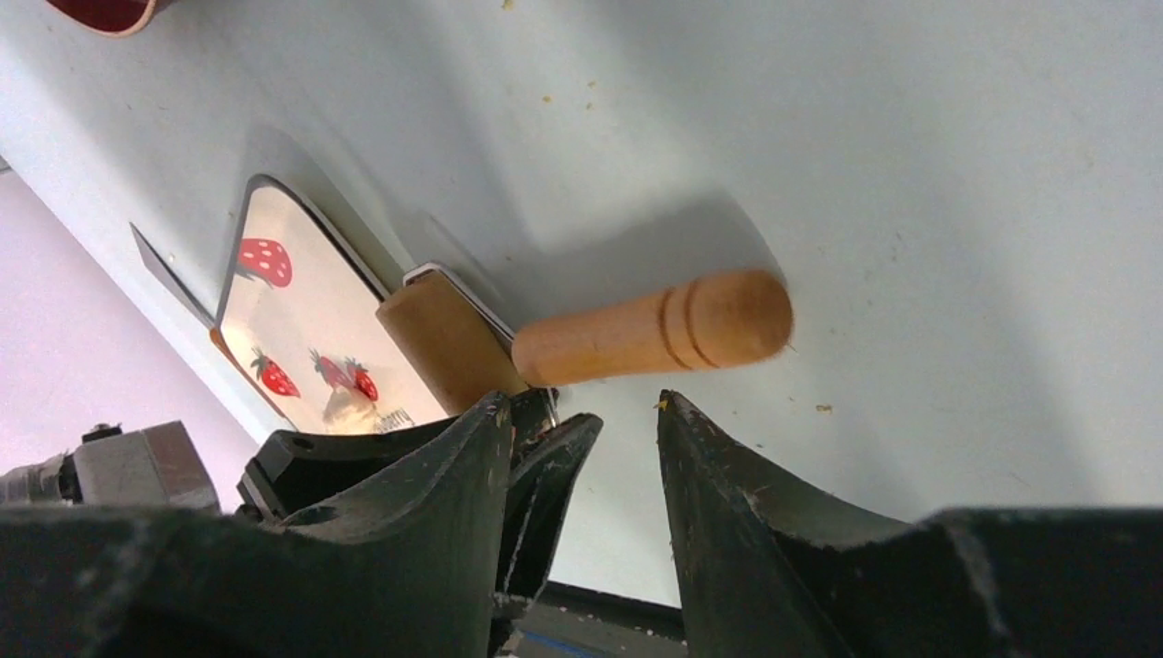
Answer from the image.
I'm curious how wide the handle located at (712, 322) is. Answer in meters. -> 0.025 meters
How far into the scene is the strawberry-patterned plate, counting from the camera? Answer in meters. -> 0.458 meters
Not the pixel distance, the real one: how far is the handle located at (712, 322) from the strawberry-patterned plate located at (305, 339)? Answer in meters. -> 0.383 meters
